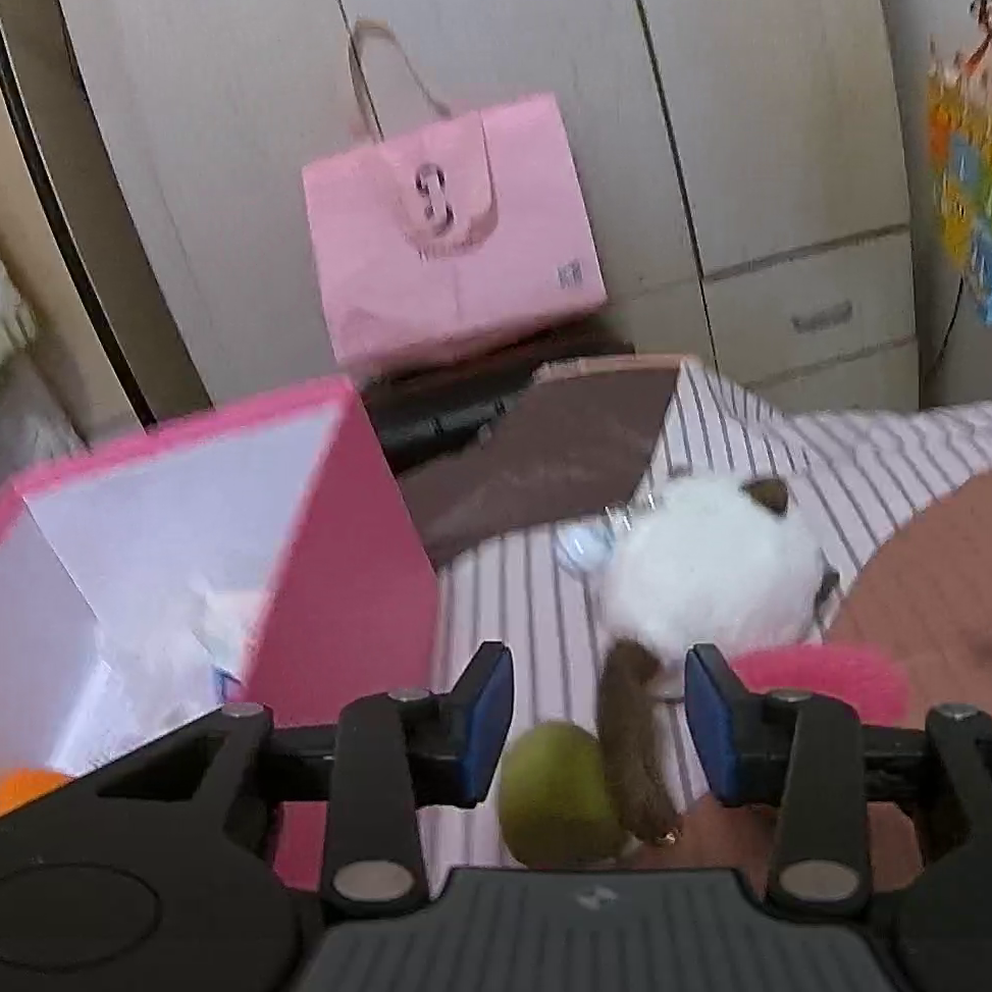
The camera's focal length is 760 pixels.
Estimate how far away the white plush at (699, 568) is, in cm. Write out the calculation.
Actual size: about 7.5 cm
Edges: (600, 590), (817, 543)
Apparent size = sqrt((817 - 600)^2 + (590 - 543)^2) = 222 px
Distance = focal length * actual size / apparent size = 760 * 7.5 / 222 = 25.7 cm
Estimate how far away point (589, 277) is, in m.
0.807
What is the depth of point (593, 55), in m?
0.827
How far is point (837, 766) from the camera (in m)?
0.083
